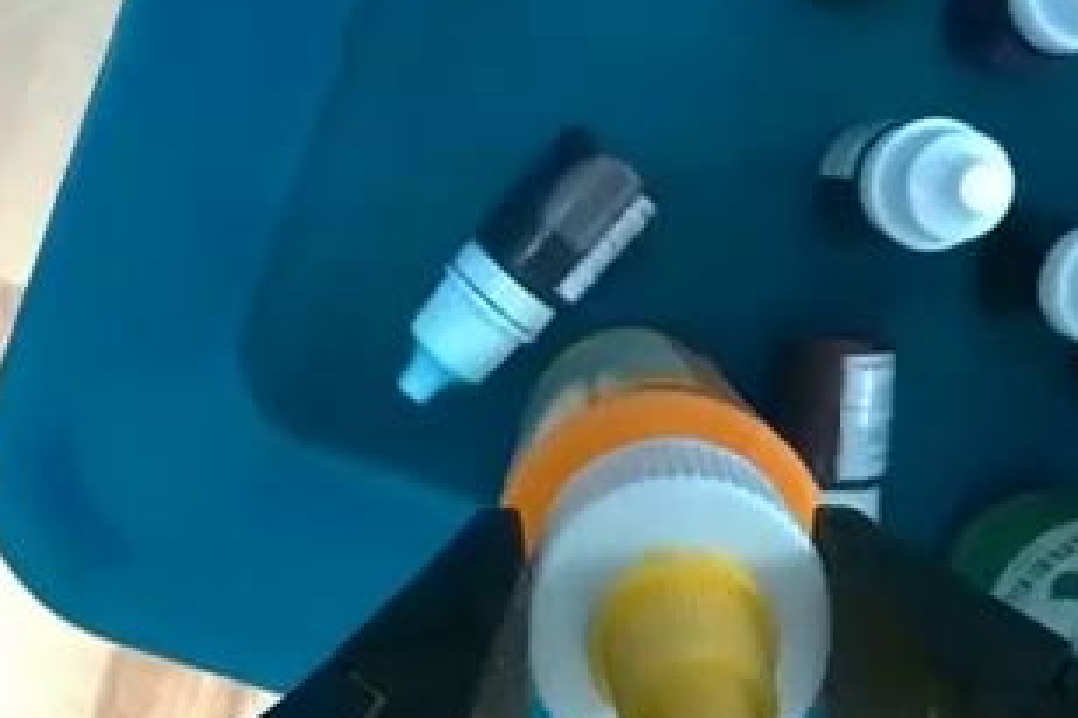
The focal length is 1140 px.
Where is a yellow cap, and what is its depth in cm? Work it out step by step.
Pixel: (684, 618)
Opposite edges: (603, 686), (771, 686)
Size in the image = 771 - 603 = 168 px
True size: about 1.3 cm
Depth = focal length * true size / size in the image = 1140 * 1.3 / 168 = 8.8 cm
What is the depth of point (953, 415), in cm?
19.2
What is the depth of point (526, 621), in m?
0.095
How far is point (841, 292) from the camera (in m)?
0.188
